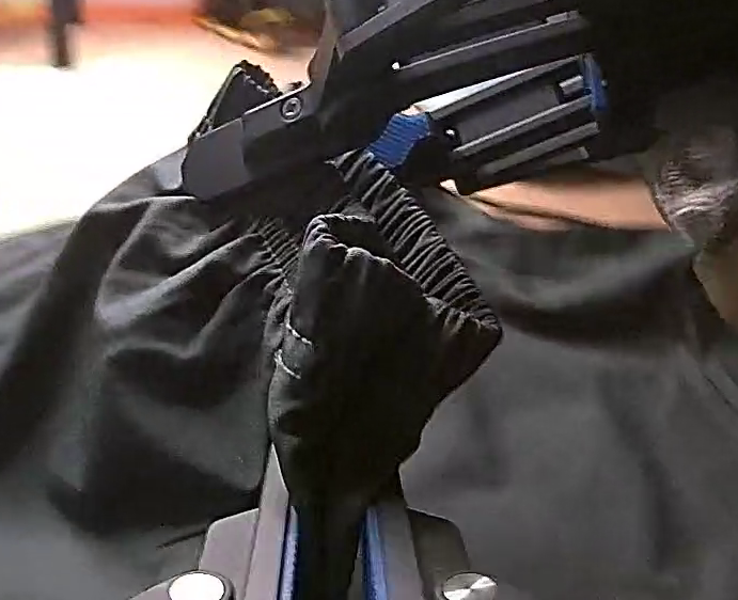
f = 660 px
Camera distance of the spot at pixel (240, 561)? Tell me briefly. Approximately 8.7 cm.
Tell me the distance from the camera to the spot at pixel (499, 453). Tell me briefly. Maybe 22.2 cm.
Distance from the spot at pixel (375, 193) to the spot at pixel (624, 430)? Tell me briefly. Best guess: 16.6 cm.
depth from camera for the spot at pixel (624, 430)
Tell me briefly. It's about 24.1 cm away.
